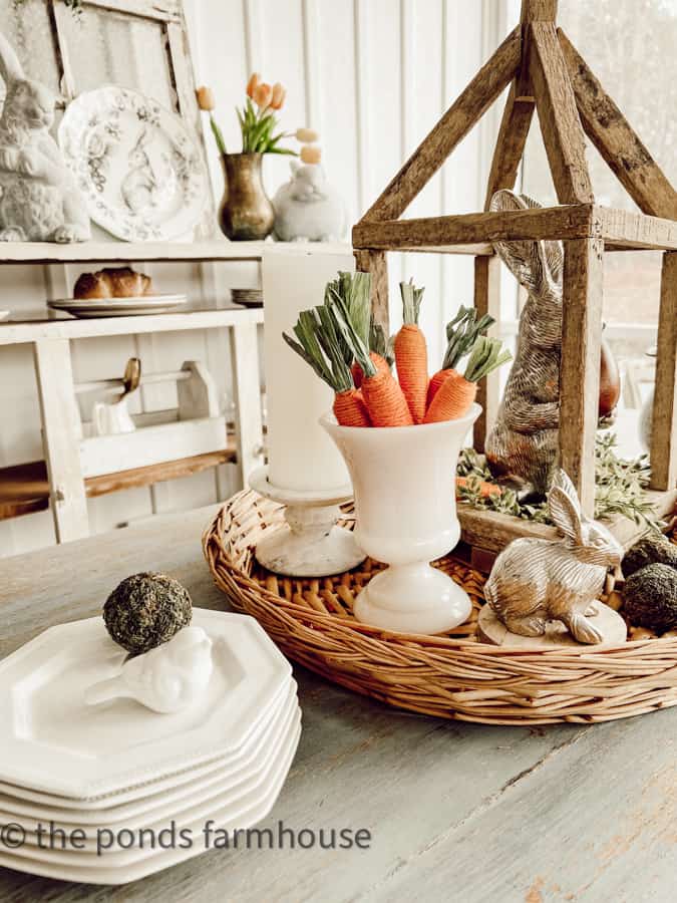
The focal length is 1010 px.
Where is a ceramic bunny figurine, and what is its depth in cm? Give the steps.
Position in the image: (531, 364)
Opposite edges: (525, 497), (534, 202)
Size in pixels = √((534 − 525)² + (497 − 202)²) = 295 px
True size ≈ 27.4 cm
Distance from the camera = focal length × true size ÷ size in pixels = 1010 × 27.4 ÷ 295 = 93.8 cm
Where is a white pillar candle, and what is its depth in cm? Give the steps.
Position in the image: (294, 375)
Opposite edges: (294, 247), (302, 490)
Size in pixels = √((302 − 294)² + (490 − 247)²) = 243 px
True size ≈ 21.6 cm
Distance from the camera = focal length × true size ÷ size in pixels = 1010 × 21.6 ÷ 243 = 89.8 cm
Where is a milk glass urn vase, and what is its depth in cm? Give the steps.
Position in the image: (407, 519)
Opposite edges: (397, 426), (417, 631)
Size in pixels = √((417 − 397)² + (631 − 426)²) = 206 px
True size ≈ 15.8 cm
Distance from the camera = focal length × true size ÷ size in pixels = 1010 × 15.8 ÷ 206 = 77.5 cm
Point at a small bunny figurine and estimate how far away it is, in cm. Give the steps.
Position in the image: (555, 571)
Opposite edges: (521, 635), (577, 495)
Size in pixels = √((577 − 521)² + (635 − 495)²) = 151 px
True size ≈ 11.0 cm
Distance from the camera = focal length × true size ÷ size in pixels = 1010 × 11.0 ÷ 151 = 73.6 cm
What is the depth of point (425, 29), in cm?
230.0
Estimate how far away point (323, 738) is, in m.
0.703
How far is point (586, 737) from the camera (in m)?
0.695
